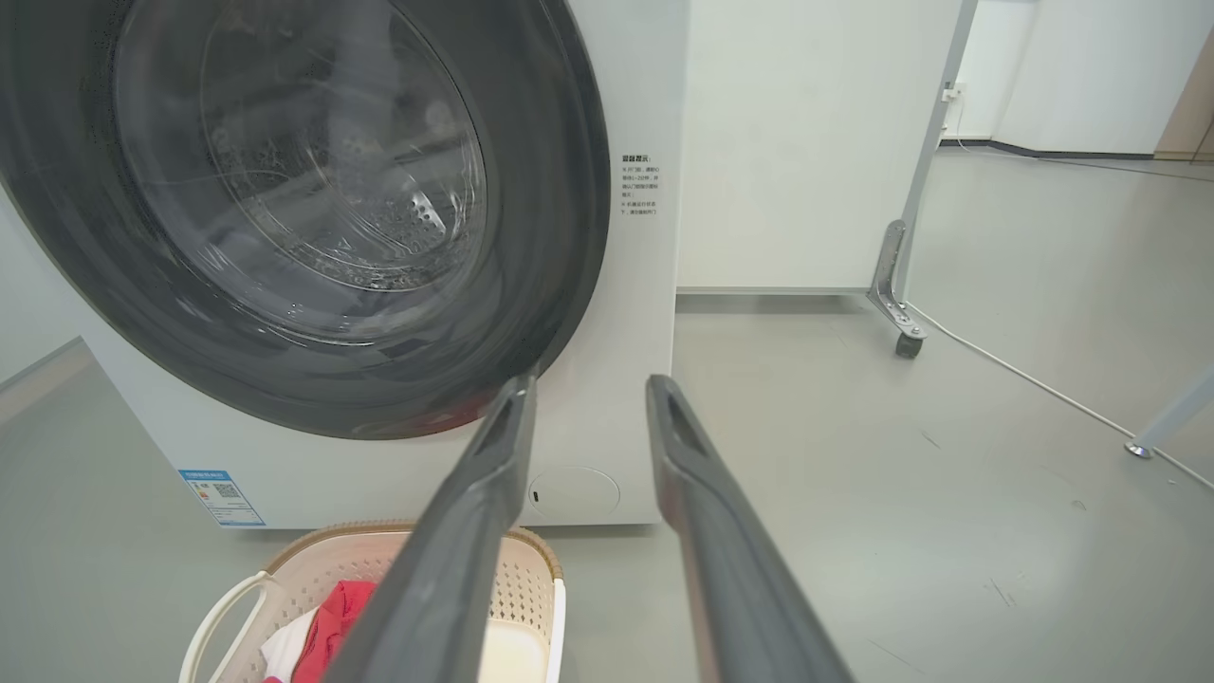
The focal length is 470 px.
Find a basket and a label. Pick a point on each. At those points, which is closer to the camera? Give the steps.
Basket: pixel (343, 553), depth ≈ 48.7 cm
Label: pixel (638, 172), depth ≈ 37.5 cm
Depths: 37.5 < 48.7
Answer: label
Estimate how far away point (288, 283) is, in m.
0.452
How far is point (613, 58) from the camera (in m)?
0.332
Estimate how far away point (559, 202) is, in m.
0.367
